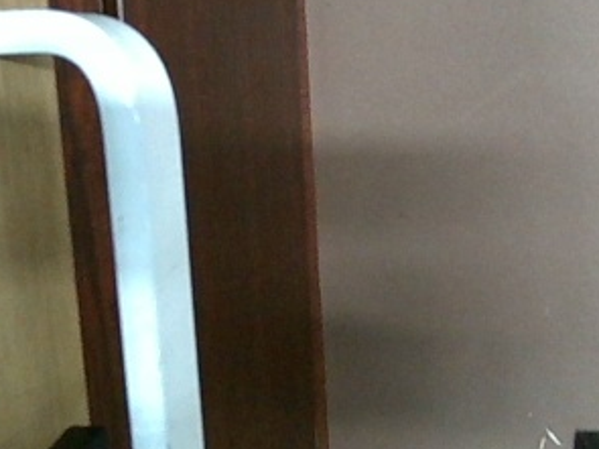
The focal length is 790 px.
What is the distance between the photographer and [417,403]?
0.955 ft

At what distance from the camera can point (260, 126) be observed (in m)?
0.246

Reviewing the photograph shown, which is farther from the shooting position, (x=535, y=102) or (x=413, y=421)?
(x=413, y=421)

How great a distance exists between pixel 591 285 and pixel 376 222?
7.8 centimetres

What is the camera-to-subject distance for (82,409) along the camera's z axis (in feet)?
0.546

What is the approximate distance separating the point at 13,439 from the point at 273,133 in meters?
0.132

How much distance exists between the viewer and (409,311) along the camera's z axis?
0.935 ft

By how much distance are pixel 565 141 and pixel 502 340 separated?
0.073 m

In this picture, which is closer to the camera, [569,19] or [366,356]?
[569,19]

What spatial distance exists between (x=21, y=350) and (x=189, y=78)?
0.277ft

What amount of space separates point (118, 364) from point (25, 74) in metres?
0.066

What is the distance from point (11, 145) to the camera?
0.146 m

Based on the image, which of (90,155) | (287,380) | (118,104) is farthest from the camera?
(287,380)

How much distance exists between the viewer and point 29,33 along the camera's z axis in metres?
0.131

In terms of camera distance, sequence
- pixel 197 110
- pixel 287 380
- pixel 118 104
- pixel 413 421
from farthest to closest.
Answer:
pixel 413 421
pixel 287 380
pixel 197 110
pixel 118 104

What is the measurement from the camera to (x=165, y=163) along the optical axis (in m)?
0.134

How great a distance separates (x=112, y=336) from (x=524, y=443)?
0.545 ft

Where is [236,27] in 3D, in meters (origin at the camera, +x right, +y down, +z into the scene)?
(-0.018, -0.057, 0.227)

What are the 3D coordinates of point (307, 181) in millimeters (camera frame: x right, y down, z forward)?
(4, -16, 284)

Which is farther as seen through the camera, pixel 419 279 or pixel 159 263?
pixel 419 279

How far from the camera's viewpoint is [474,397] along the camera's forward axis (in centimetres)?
28.2

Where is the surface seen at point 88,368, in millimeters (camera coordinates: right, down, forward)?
(-43, 29, 169)

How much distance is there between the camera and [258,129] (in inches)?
9.61
